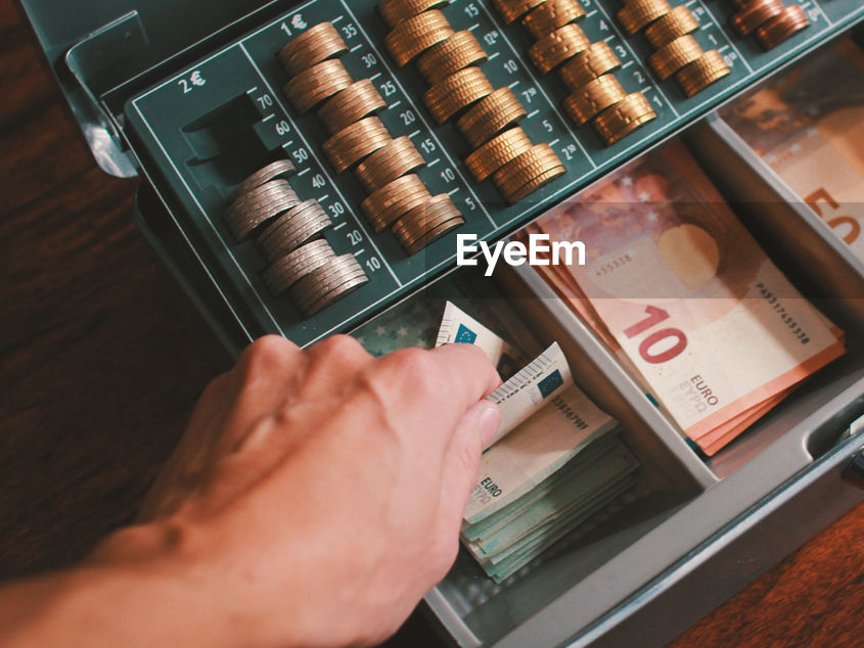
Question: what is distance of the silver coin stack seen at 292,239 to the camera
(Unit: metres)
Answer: 0.596 m.

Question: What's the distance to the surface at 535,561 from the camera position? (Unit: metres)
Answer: 0.620 m.

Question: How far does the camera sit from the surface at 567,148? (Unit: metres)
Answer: 0.633 m.

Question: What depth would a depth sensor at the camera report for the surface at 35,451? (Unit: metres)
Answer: 0.642 m.

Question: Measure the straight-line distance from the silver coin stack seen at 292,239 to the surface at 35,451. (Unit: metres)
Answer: 0.153 m.

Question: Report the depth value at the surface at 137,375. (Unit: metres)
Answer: 0.660 m.

